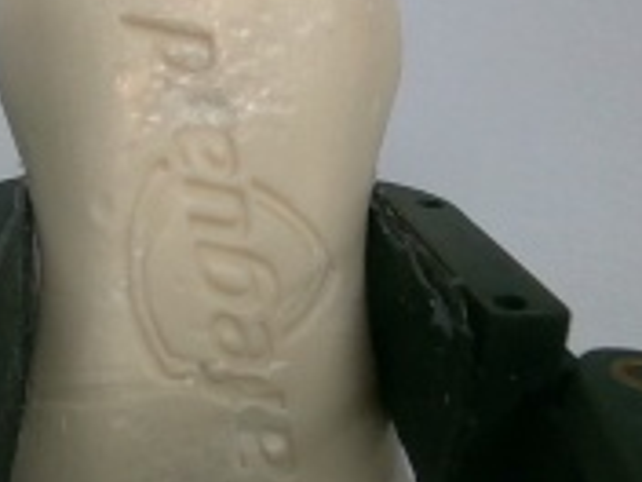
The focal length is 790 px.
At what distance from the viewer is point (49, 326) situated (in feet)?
0.30

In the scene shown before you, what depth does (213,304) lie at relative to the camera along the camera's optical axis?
0.09 metres

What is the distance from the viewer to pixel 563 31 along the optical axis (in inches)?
9.79

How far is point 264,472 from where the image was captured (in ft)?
0.29

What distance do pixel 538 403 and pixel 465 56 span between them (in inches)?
6.74

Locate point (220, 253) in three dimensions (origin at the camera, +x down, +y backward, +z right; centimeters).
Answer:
(0.1, -9.2, -1.2)

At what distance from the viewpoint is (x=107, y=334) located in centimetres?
8.9

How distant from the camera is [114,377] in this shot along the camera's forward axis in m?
0.09

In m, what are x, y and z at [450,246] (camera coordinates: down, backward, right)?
(0.001, -0.094, 0.014)

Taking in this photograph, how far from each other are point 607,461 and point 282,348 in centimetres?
3.6

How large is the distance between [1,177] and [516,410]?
0.15m

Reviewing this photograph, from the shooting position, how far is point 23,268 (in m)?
0.09

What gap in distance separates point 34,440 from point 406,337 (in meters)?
0.04

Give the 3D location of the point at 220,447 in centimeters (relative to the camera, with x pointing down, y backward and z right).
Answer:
(2.3, -8.8, -1.1)

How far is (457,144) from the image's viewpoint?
23.2 cm

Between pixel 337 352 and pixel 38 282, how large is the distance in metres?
0.04

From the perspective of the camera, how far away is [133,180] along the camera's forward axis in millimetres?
91

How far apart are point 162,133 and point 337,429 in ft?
0.13
